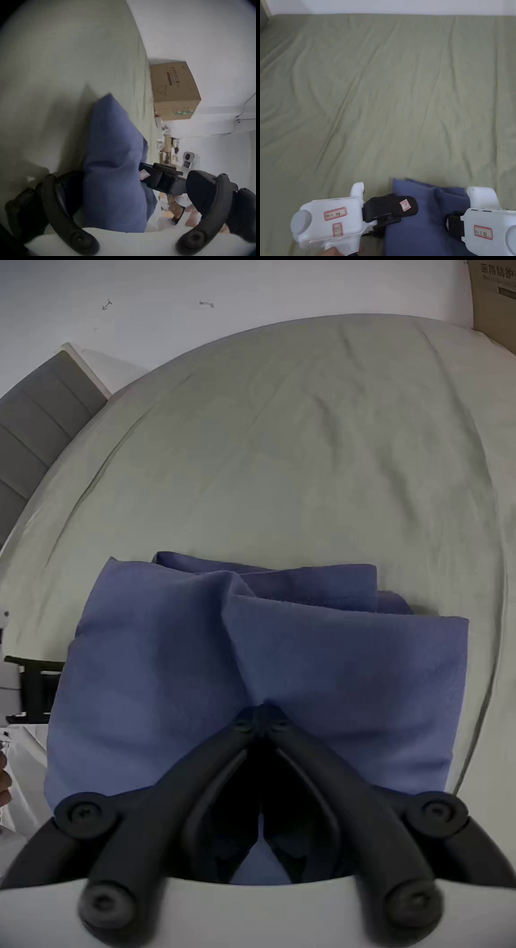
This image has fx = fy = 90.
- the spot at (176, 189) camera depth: 13 centimeters
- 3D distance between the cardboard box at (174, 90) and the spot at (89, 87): 96 centimeters
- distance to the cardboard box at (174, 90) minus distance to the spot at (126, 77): 63 centimeters
